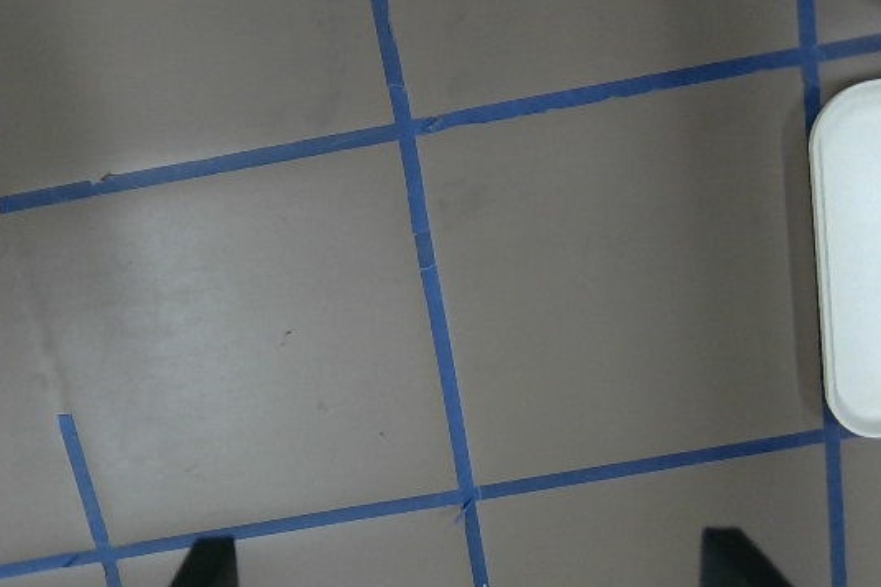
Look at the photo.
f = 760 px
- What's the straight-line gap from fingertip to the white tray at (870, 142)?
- The fingertips are 0.413 m from the white tray at (870, 142).
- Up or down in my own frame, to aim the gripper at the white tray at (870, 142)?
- To aim directly at the white tray at (870, 142), the end effector must shift, in its own frame, up.
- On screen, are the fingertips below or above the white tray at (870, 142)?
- In the photo, the fingertips are below the white tray at (870, 142).
